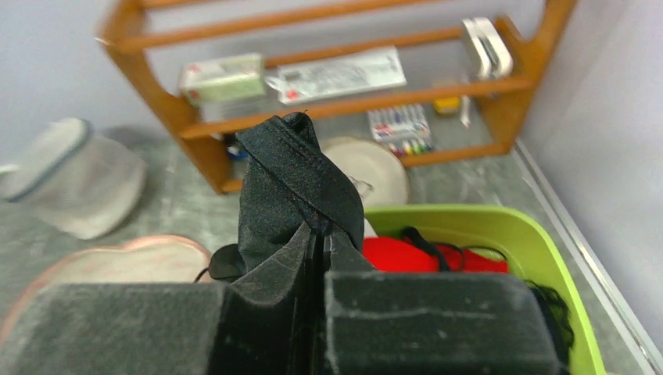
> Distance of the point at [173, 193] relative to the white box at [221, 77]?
They're about 25.1cm apart.
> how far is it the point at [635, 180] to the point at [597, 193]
Straight line: 6.6cm.
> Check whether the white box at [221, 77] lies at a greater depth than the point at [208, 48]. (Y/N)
N
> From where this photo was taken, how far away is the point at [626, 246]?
About 43.3cm.
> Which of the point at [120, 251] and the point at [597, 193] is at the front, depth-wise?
The nearer one is the point at [597, 193].
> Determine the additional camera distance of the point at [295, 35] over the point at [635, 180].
By about 17.6cm.
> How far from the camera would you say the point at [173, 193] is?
Its depth is about 60.5cm.
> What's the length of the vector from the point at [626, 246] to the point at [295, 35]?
Roughly 57.6cm.
